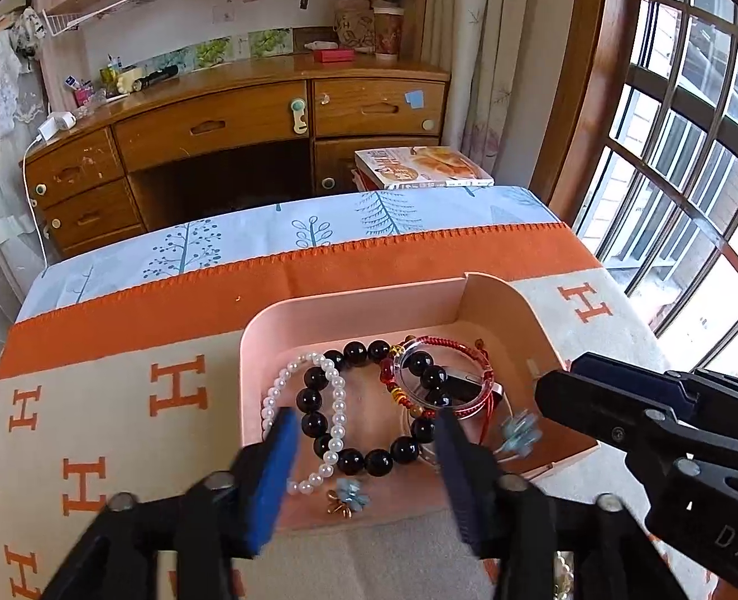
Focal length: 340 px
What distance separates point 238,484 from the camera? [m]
0.073 meters

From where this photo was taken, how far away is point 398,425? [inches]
7.7 inches

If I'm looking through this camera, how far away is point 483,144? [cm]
83.2 centimeters

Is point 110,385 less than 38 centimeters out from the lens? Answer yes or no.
yes

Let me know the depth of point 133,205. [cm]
75.2 centimeters

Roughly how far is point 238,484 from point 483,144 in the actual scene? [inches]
37.7 inches

